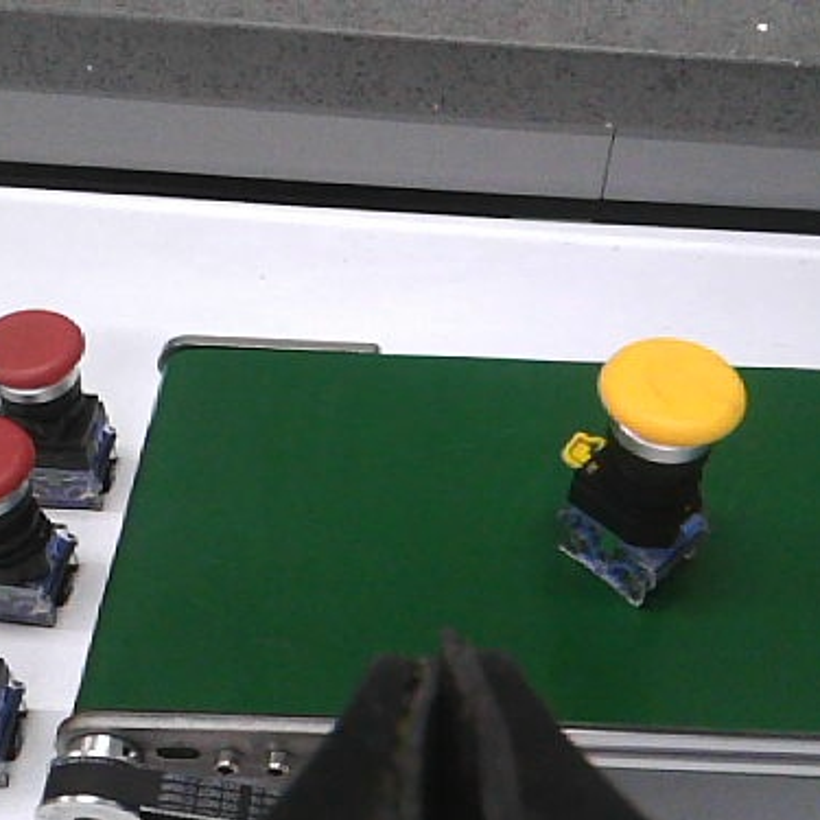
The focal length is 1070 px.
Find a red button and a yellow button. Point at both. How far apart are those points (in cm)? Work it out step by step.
Red button: pixel (29, 348), depth ≈ 37.4 cm
Yellow button: pixel (672, 392), depth ≈ 27.5 cm
Gap across the image ≈ 20.3 cm
Depth gap = 37.4 - 27.5 = 9.9 cm
Distance = sqrt(gap across the image^2 + depth gap^2) = sqrt(20.3^2 + 9.9^2) = 22.6 cm
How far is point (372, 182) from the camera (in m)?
0.562
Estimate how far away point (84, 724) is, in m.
0.287
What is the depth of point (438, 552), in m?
0.332
